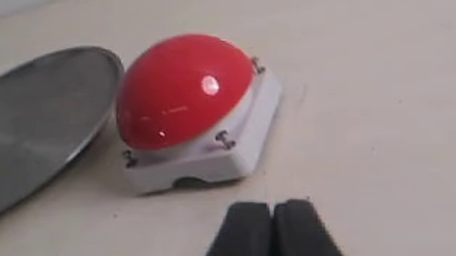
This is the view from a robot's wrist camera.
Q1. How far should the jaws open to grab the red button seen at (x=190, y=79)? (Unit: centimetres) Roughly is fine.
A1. Best guess: 9 centimeters.

